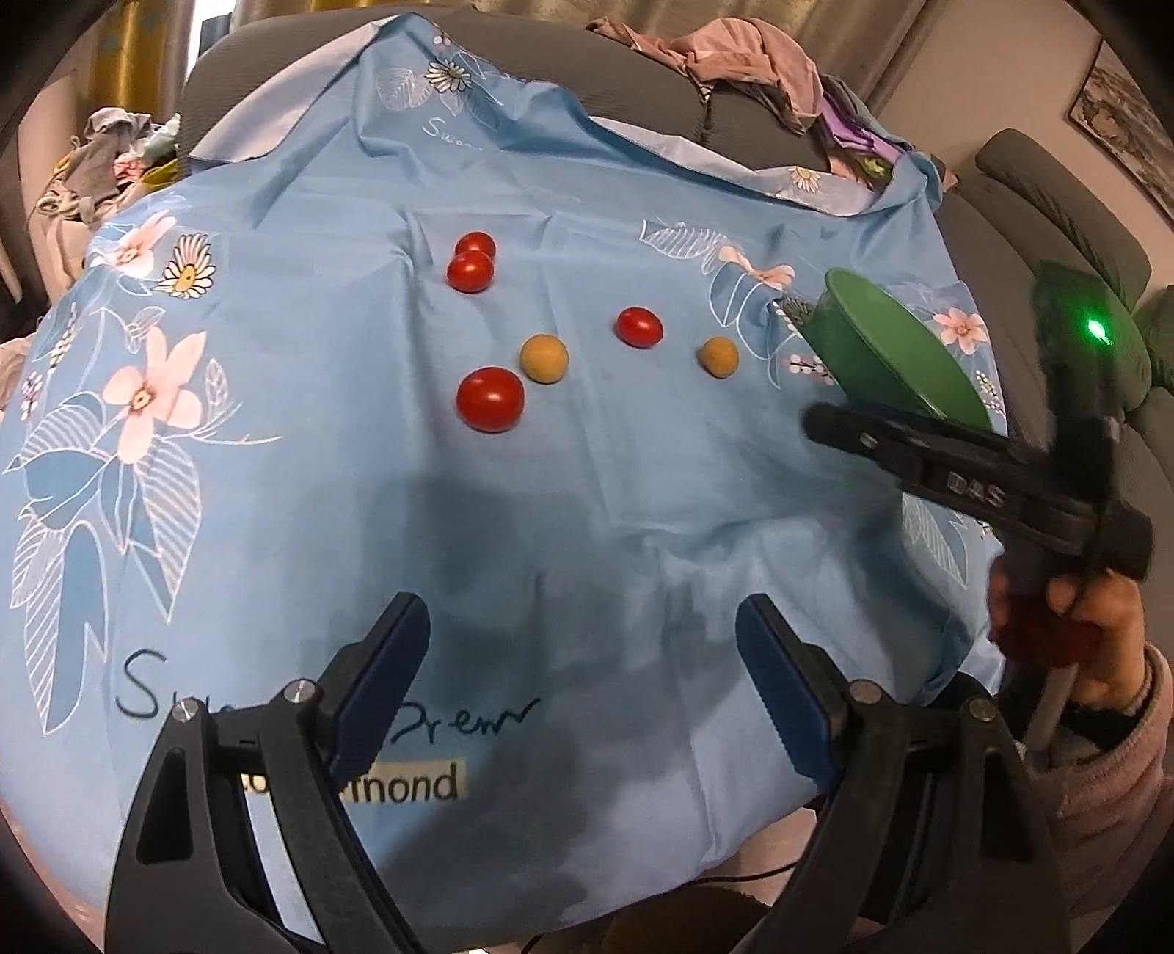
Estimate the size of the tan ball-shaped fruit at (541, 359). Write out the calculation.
Actual size ≈ 2.6 cm
Endpoints: (519, 359), (569, 359)
Size in the image = 569 − 519 = 50 px
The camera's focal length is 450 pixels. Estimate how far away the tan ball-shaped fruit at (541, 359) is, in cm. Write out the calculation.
Distance from the camera = focal length × actual size / size in the image = 450 × 2.6 / 50 = 23.4 cm
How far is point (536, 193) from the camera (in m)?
0.360
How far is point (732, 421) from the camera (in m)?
0.268
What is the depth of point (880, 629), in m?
0.205
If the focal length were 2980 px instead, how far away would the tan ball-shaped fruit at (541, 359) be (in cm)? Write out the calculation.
Distance from the camera = focal length × actual size / size in the image = 2980 × 2.6 / 50 = 155.0 cm
